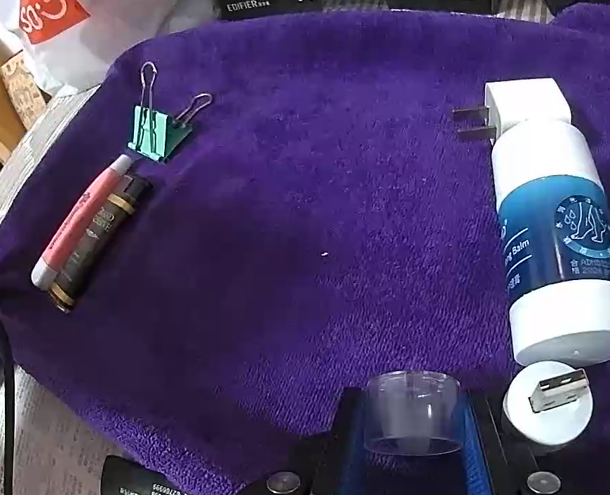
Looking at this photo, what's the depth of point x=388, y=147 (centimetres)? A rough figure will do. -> approx. 18 cm
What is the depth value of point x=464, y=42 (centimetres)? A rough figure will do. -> approx. 17 cm
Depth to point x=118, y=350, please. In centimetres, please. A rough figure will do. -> approx. 17 cm
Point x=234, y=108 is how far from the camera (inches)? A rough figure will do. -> approx. 9 in
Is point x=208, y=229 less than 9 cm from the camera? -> no
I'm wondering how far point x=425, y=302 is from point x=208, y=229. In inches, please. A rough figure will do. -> approx. 4 in
